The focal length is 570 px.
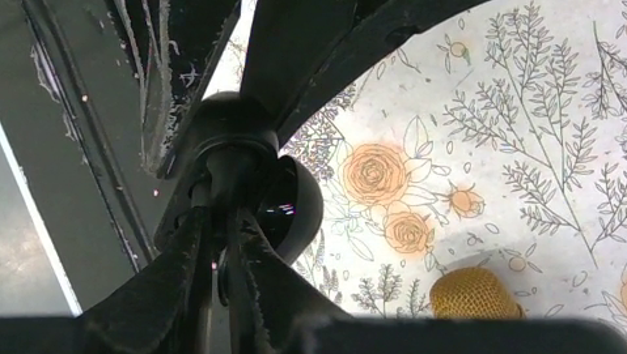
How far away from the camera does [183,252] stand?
0.341 ft

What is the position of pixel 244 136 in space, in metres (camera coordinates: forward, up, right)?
(0.143, 0.010, -0.018)

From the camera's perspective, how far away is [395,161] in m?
0.359

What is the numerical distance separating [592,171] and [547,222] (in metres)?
0.037

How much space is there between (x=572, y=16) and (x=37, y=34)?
339 millimetres

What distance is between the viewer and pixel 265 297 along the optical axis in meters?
0.085

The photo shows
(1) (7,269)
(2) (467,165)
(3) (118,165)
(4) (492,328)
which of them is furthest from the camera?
(1) (7,269)

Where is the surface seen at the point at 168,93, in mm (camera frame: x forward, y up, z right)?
(139, 21, -37)

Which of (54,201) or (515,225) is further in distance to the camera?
(54,201)

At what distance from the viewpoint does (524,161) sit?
0.347 metres

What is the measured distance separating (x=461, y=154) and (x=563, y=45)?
8.0 centimetres

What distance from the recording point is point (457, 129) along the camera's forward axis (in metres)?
0.349

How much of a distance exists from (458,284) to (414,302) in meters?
0.047

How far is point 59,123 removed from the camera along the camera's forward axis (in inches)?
15.20

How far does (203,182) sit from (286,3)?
5.5 cm

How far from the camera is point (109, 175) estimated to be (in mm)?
392

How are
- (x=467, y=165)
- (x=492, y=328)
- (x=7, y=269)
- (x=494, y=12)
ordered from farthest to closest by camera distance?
(x=7, y=269)
(x=467, y=165)
(x=494, y=12)
(x=492, y=328)

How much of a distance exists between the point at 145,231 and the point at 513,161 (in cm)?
24.4

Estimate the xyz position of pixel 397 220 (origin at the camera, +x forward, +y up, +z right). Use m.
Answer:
(0.367, -0.026, 0.050)

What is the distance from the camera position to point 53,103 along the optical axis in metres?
0.384

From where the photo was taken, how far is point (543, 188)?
0.349 metres

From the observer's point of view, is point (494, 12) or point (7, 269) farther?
point (7, 269)

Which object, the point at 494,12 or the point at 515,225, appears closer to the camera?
the point at 494,12
